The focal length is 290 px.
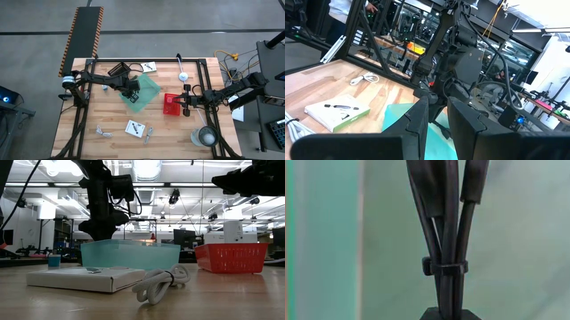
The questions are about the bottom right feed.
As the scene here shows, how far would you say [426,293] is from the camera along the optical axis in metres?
0.143

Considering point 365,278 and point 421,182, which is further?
point 365,278

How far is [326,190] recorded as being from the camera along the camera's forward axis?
138mm

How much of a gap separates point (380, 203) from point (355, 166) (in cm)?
2.0

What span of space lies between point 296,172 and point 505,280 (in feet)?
0.374

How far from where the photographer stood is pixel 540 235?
145 millimetres

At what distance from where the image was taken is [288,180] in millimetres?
137

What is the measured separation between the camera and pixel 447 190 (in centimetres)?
9.0

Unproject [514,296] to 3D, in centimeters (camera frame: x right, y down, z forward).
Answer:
(4.5, 2.9, 14.6)

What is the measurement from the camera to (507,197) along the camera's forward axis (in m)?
0.142

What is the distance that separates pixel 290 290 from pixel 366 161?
0.241 feet

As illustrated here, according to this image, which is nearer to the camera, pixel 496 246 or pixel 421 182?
pixel 421 182

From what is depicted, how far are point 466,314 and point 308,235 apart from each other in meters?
0.087

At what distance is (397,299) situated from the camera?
0.142 m

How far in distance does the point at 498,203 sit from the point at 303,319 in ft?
0.372

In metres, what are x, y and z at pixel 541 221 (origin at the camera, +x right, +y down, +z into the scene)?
(0.056, -0.009, 0.144)

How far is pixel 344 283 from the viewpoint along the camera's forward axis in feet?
0.462

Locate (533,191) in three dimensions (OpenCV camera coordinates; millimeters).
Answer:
(51, -23, 143)

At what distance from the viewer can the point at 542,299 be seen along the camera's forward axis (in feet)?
0.480

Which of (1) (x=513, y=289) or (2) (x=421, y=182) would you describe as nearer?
(2) (x=421, y=182)
